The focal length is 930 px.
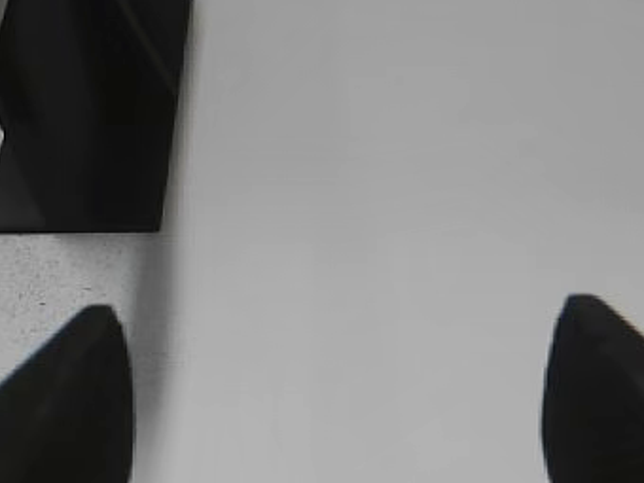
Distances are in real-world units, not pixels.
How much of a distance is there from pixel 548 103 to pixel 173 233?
0.19 meters

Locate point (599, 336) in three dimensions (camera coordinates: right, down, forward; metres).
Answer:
(0.031, 0.011, 0.105)

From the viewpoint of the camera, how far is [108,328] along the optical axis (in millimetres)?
110

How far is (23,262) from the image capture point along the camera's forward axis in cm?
40.7

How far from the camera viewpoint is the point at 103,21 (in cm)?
40.3

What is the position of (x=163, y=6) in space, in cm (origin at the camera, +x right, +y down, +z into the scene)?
(-8.4, -12.4, 48.7)

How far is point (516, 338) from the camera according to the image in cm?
38.1

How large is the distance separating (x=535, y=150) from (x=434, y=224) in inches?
2.56

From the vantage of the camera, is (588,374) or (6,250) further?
(6,250)

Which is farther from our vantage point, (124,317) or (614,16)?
(614,16)

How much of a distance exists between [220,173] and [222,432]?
0.12 meters

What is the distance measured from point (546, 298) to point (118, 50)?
0.717ft

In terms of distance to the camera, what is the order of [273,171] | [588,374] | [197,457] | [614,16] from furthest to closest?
[614,16] > [273,171] > [197,457] > [588,374]

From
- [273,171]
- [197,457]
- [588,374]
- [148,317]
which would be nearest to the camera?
[588,374]

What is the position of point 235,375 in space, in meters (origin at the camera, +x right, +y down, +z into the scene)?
(-0.034, 0.053, 0.375)

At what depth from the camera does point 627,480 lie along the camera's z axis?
9.3 cm

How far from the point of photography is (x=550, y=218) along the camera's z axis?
1.351ft

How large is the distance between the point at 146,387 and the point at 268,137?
0.13 meters

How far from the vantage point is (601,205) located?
1.361ft

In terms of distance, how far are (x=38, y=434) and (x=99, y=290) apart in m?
0.32

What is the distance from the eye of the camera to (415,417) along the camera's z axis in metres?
0.36

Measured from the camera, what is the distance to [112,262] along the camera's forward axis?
15.98 inches

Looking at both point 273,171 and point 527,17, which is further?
point 527,17
